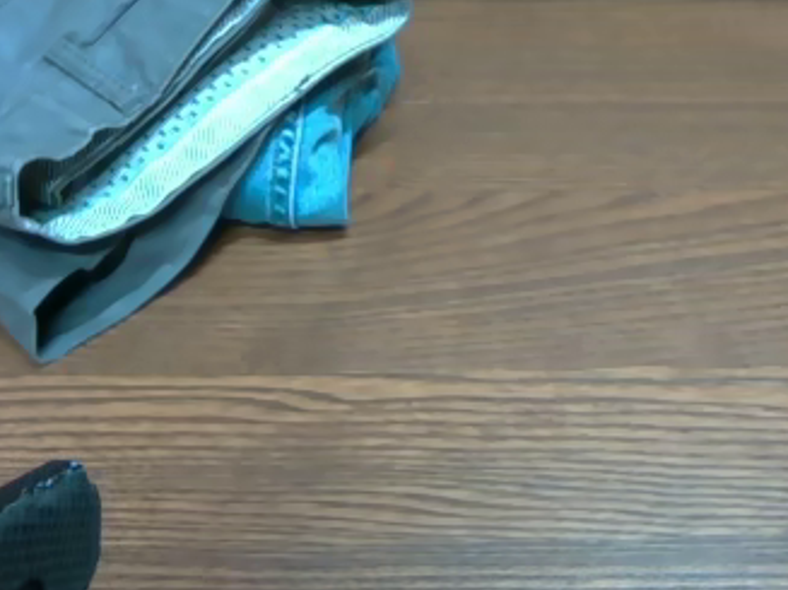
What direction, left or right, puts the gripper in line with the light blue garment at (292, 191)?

left

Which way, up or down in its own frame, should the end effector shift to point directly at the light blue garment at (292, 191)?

down

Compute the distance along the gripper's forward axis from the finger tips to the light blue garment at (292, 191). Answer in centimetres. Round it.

26 cm

